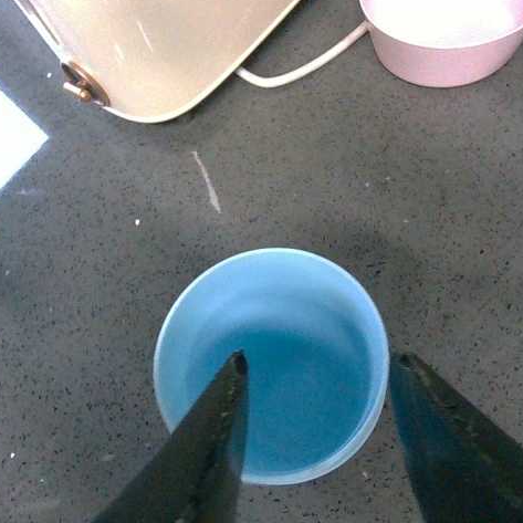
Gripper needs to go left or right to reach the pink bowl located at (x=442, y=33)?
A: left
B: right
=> B
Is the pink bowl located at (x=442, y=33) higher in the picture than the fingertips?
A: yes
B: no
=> A
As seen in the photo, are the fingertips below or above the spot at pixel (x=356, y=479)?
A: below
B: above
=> B
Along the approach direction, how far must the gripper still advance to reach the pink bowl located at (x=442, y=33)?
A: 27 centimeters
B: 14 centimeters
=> A
